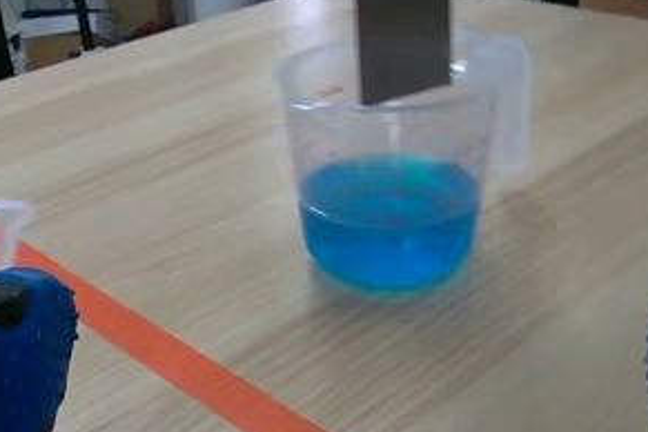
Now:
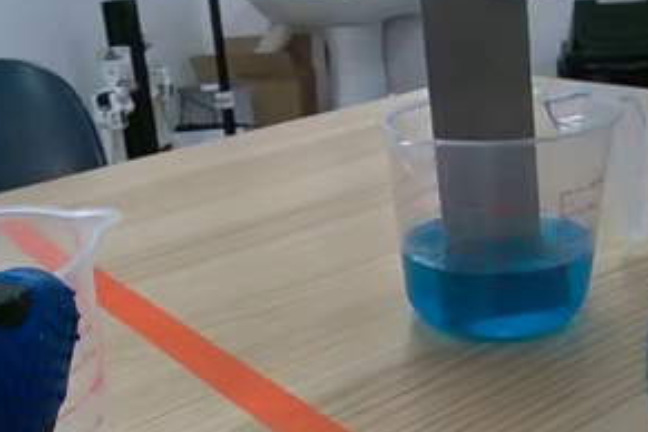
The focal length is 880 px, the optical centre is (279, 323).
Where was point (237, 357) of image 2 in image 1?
[143, 315]
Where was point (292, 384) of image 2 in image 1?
[202, 343]
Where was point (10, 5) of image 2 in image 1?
out of view
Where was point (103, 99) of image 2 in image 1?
out of view
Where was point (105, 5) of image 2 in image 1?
out of view
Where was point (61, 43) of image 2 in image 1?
out of view
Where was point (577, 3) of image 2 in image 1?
out of view
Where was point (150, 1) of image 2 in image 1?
out of view
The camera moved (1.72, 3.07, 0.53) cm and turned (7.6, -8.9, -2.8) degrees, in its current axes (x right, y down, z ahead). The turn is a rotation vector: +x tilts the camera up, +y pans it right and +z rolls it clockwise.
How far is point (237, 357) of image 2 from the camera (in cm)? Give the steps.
Match in image 1: (143, 315)
Lens distortion: small
Corrected for the turn = (143, 315) rotated by (-7.6, 8.9, 2.8) degrees = (278, 429)
Parallax in y = 429 - 357 = 72 px
Pixels from centre = 429 - 323 = 106 px
Depth = (focal length * move down - pixels from centre * move ahead) / parallax = (880 * 3.07 - 106 * 0.53) / 72 = (2701.6 - 56.18) / 72 = 2645.42 / 72 = 36.7 cm
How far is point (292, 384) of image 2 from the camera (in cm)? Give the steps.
Match in image 1: (202, 343)
Lens distortion: small
Corrected for the turn = (202, 343) rotated by (-7.6, 8.9, 2.8) degrees = (335, 460)
Parallax in y = 460 - 384 = 76 px
Pixels from centre = 460 - 323 = 137 px
Depth = (focal length * move down - pixels from centre * move ahead) / parallax = (880 * 3.07 - 137 * 0.53) / 76 = (2701.6 - 72.61) / 76 = 2628.99 / 76 = 34.6 cm
